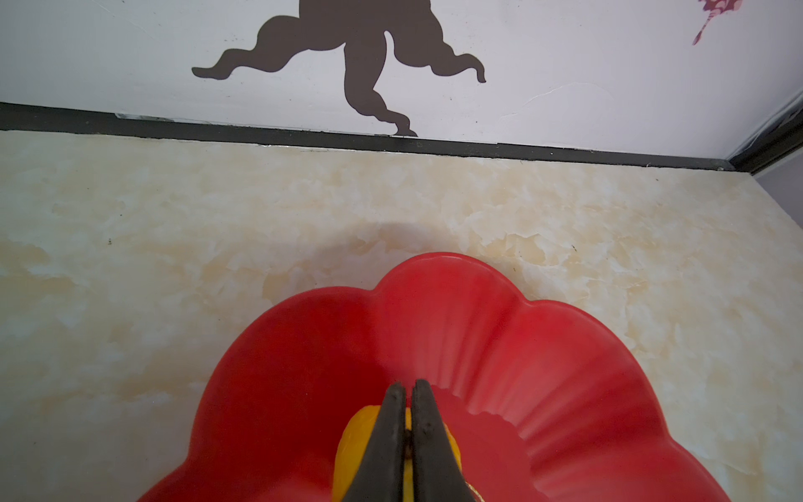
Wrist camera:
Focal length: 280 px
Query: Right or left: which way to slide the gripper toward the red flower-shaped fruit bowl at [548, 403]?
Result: right
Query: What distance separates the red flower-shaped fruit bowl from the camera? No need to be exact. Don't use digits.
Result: six inches
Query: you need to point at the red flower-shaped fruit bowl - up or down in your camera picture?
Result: down
